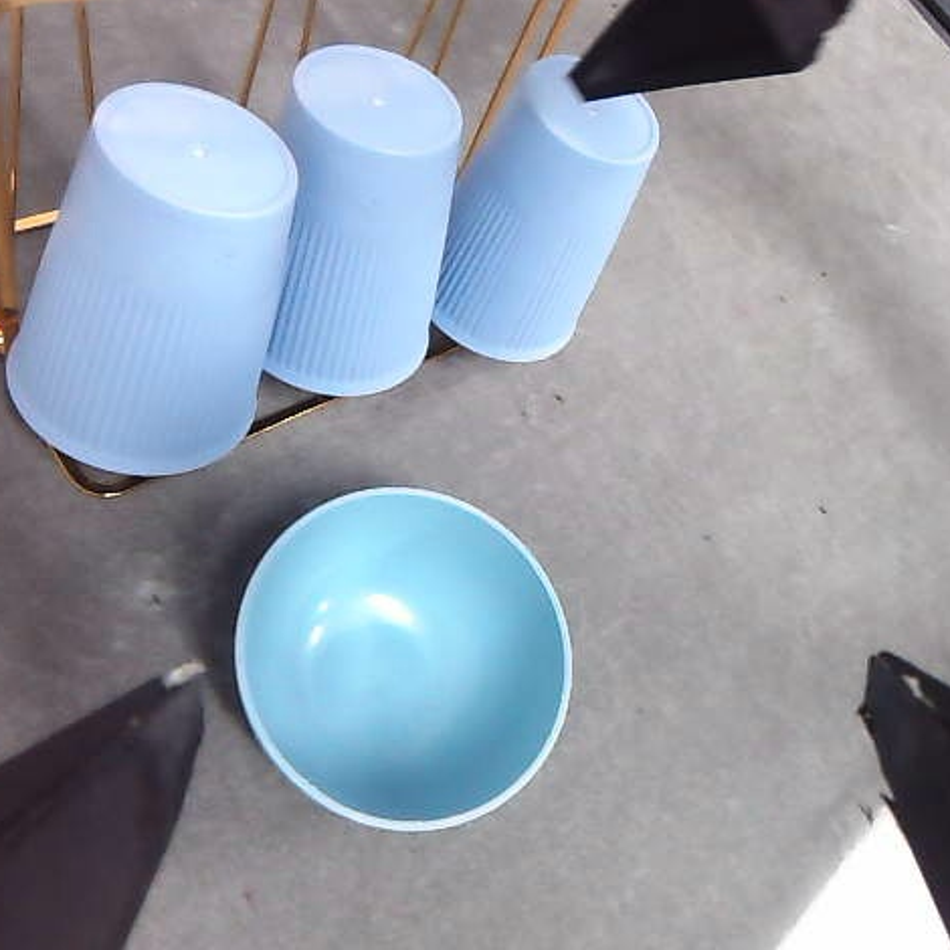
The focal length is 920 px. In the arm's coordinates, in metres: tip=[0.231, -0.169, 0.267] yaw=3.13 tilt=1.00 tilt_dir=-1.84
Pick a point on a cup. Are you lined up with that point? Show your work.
Cup: pixel (132, 368)
Spot straight below the gripper: (280, 938)
Gap right in the image ≈ -0.082 m
Gap up in the image ≈ 0.143 m
Image right, in the arm's axes = (cos(yaw), sin(yaw)) = (cos(3.13), sin(3.13)) = (-1.000, 0.012)
Image up, in the arm's axes = (-sin(yaw), cos(yaw)) = (-0.012, -1.000)
Move = gap right * image right + gap up * image up = -0.082 * (-1.000, 0.012) + 0.143 * (-0.012, -1.000) = (0.080, -0.144) m
Target = tip + move = (0.231, -0.169) + (0.080, -0.144) = (0.311, -0.313) m
Distance to move = sqrt(0.080^2 + (-0.144)^2) = 0.165 m
Lined up (within 0.02 m)? 0.165 >= 0.02, so no
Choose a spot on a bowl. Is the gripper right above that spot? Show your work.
Bowl: pixel (403, 641)
Spot straight below the gripper: (280, 938)
Gap right in the image ≈ 0.031 m
Gap up in the image ≈ 0.105 m
Image right, in the arm's axes = (cos(yaw), sin(yaw)) = (cos(3.13), sin(3.13)) = (-1.000, 0.012)
Image up, in the arm's axes = (-sin(yaw), cos(yaw)) = (-0.012, -1.000)
Move = gap right * image right + gap up * image up = 0.031 * (-1.000, 0.012) + 0.105 * (-0.012, -1.000) = (-0.032, -0.105) m
Target = tip + move = (0.231, -0.169) + (-0.032, -0.105) = (0.199, -0.274) m
Distance to move = sqrt((-0.032)^2 + (-0.105)^2) = 0.110 m
Lined up (within 0.02 m)? 0.110 >= 0.02, so no
